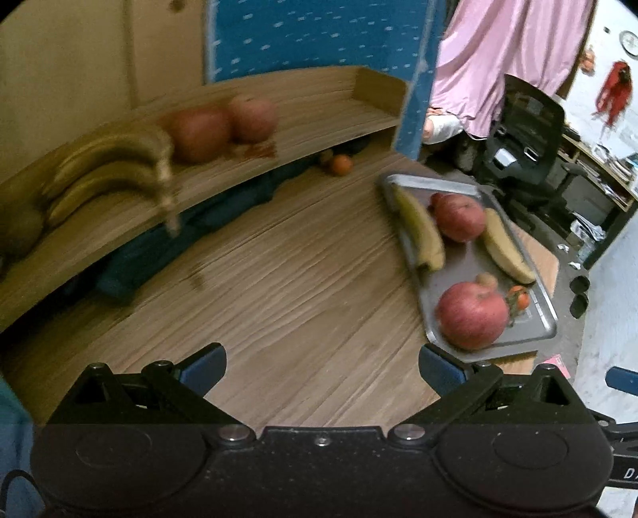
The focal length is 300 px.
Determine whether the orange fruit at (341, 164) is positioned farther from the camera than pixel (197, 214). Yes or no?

Yes.

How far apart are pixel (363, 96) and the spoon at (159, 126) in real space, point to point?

I can't answer that: there isn't a spoon in the photo.

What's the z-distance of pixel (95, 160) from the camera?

It's about 8.2 in away.

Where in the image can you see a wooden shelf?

(311, 108)

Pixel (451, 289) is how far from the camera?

Roughly 10.2 in from the viewpoint.

